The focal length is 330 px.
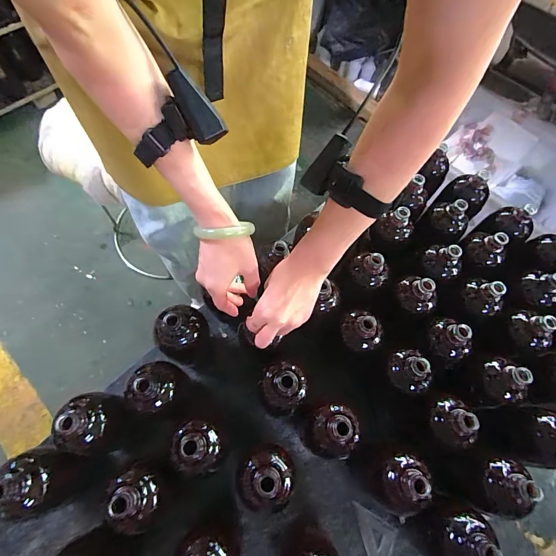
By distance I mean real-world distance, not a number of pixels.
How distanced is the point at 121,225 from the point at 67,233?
0.601 feet

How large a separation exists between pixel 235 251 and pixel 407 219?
0.35 meters

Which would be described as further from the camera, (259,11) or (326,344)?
(326,344)

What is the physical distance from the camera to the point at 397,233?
603 millimetres

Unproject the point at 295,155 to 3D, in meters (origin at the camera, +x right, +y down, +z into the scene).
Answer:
(0.036, -0.246, 0.653)

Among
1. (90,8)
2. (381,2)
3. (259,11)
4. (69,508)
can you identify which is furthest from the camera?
(381,2)

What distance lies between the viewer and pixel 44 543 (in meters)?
0.50

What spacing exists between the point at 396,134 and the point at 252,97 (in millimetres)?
298

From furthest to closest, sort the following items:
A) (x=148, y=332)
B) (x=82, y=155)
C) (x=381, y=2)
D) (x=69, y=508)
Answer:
(x=381, y=2), (x=148, y=332), (x=82, y=155), (x=69, y=508)

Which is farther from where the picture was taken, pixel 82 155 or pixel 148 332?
pixel 148 332

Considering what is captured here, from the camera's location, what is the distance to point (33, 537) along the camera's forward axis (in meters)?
0.50

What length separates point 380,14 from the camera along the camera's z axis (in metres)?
1.19

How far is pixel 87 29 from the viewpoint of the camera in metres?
0.28

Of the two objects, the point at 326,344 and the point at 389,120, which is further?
the point at 326,344

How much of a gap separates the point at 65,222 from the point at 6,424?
24.90 inches

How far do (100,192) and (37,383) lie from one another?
0.60 meters

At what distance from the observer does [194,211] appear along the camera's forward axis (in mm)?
387

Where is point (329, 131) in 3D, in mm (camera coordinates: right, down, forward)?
(228, -647, 1436)

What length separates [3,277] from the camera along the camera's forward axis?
40.58 inches

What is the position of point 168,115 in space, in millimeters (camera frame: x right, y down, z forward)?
(-109, -162, 324)

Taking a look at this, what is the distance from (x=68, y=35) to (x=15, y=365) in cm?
98.9

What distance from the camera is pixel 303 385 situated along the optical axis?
0.47 metres

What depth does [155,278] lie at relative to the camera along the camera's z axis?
1048 mm
